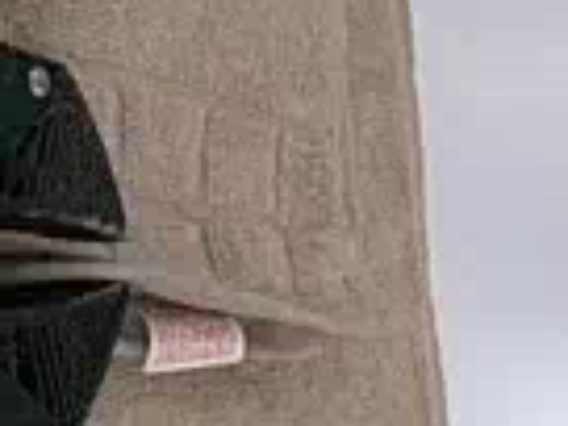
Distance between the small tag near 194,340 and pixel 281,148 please 2.9 inches
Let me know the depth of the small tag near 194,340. 9.8 inches
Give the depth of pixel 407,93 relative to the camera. 13.2 inches
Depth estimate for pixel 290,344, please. 11.2 inches
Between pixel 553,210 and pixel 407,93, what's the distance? 6.0 inches
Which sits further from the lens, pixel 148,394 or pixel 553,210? Pixel 553,210
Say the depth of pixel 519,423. 16.2 inches
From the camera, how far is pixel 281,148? 11.4 inches
